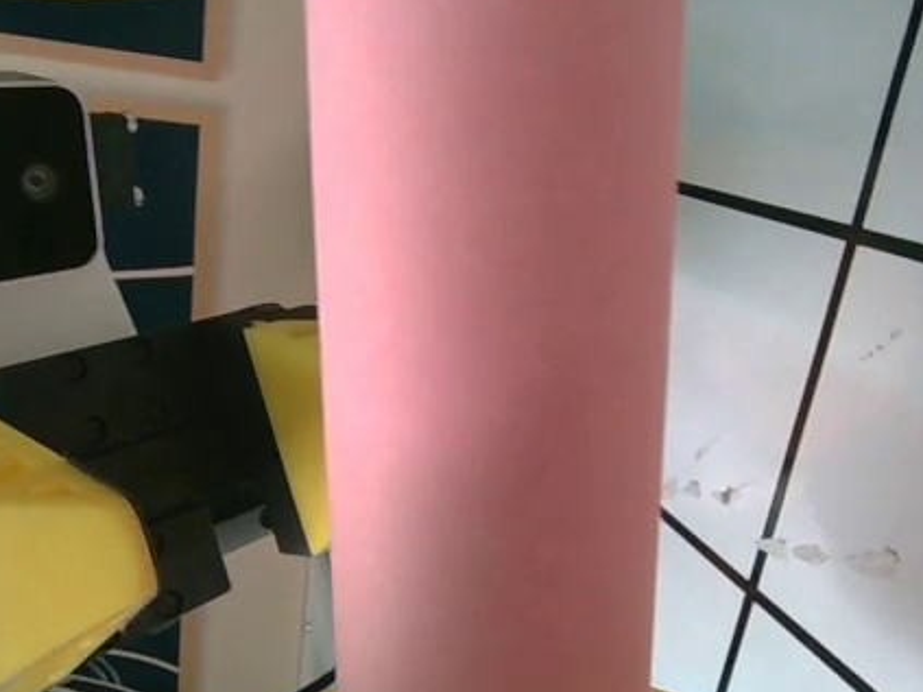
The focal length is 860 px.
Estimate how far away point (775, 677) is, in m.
0.232
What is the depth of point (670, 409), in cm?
27.7
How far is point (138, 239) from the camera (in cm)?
63.0
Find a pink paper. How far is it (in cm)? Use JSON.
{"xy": [494, 12], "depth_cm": 3.9}
